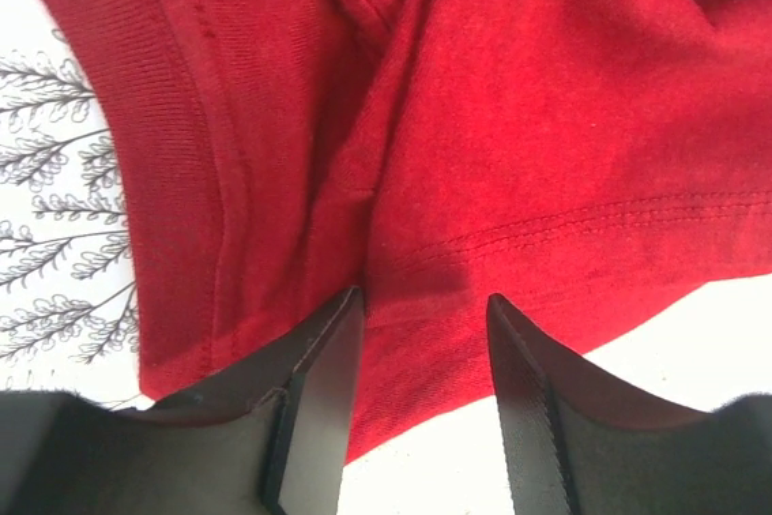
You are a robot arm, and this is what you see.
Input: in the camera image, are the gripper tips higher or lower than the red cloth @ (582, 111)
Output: lower
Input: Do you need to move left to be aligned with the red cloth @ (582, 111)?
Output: no
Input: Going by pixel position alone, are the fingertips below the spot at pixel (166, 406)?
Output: no
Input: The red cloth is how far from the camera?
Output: approximately 14.7 cm
